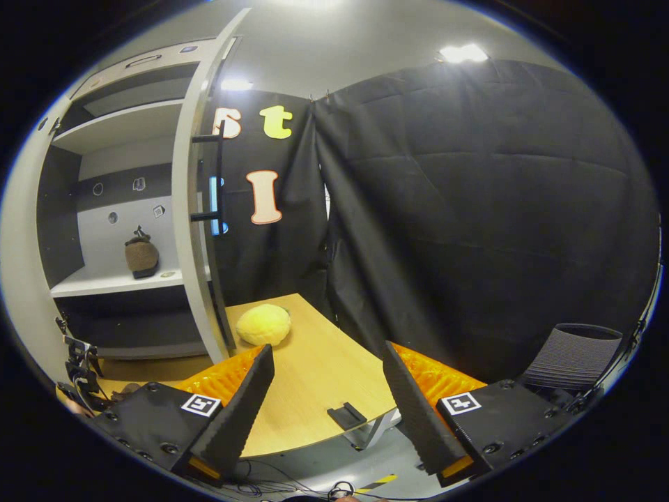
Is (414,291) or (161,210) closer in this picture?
(161,210)

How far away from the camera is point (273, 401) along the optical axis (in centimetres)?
41.3

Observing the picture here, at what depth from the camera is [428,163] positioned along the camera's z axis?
727 millimetres

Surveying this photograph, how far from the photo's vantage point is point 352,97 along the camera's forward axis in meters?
0.904

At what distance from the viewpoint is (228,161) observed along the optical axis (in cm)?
87.7

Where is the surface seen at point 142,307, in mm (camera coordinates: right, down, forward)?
(-628, 208, 497)

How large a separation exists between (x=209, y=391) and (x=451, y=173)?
0.863m

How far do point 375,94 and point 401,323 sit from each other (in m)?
1.229

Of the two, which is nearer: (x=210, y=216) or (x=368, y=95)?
(x=210, y=216)

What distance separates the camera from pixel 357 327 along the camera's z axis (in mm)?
1070

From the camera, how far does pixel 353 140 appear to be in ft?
3.096

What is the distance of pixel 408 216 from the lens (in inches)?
32.69

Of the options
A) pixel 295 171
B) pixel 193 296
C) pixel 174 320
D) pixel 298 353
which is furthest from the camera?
pixel 295 171

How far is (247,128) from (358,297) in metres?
1.154

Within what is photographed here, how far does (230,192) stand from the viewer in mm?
907

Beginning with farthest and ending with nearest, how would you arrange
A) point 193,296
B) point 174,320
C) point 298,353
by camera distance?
point 298,353 > point 174,320 > point 193,296

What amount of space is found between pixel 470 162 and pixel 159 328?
3.772 feet

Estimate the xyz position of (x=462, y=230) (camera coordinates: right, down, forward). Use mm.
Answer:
(454, -85, 689)

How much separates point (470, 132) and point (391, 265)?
0.697 metres

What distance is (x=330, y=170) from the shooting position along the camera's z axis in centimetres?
108.5

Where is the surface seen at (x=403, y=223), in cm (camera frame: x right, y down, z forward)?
(27.8, -12.7, 85.7)

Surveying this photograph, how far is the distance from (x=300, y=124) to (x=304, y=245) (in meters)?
0.827

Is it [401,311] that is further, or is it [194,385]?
[401,311]
